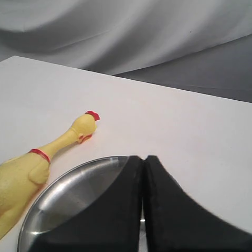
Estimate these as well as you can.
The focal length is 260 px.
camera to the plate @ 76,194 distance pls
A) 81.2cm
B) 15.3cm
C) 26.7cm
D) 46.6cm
D)
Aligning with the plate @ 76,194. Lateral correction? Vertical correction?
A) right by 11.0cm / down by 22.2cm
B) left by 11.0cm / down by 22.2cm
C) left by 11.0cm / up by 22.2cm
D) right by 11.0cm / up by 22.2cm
B)
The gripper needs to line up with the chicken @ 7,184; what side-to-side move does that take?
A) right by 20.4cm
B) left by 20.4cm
B)
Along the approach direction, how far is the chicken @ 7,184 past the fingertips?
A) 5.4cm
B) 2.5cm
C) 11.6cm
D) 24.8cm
D)
